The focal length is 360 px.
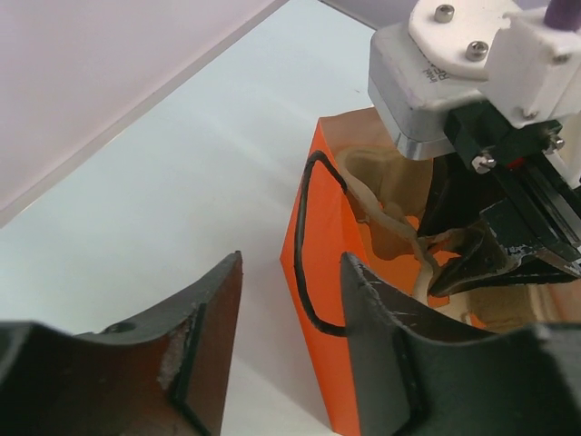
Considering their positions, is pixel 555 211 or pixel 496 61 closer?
pixel 496 61

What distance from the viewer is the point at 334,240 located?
24.5 cm

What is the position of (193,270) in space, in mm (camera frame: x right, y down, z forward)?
(-126, 62, 447)

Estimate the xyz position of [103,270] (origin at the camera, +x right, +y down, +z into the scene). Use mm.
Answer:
(-235, 61, 434)

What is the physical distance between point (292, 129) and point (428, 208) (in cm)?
38.8

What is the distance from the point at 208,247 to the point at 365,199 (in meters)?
0.29

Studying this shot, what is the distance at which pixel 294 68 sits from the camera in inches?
24.82

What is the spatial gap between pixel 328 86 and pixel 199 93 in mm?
220

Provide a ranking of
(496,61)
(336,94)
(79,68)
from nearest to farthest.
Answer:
(496,61) < (79,68) < (336,94)

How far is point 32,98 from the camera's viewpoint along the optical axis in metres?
0.42

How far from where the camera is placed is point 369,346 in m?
0.09

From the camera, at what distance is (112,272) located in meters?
0.43

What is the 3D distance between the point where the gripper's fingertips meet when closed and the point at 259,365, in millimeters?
300

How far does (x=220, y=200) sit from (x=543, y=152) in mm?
417

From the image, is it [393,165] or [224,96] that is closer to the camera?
[393,165]

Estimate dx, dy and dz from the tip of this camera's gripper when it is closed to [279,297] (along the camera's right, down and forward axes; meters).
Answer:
(-0.016, 0.078, 0.295)

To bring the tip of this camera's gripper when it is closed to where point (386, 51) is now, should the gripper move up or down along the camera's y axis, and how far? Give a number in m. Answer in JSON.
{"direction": "up", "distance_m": 0.073}

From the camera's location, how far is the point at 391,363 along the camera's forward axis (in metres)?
0.07

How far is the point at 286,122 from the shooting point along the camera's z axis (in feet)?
1.88

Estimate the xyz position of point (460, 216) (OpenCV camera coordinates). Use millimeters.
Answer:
(102, -3, 215)

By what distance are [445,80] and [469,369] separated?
86 millimetres

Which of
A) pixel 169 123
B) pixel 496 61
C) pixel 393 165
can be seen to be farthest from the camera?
pixel 169 123

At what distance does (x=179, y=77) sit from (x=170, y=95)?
0.05m

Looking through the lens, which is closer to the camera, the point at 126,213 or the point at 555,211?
the point at 555,211

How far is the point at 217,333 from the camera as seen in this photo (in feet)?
0.34

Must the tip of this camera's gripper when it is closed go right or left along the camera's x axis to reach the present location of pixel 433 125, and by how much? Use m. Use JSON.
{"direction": "right", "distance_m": 0.044}

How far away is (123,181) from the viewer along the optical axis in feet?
1.61
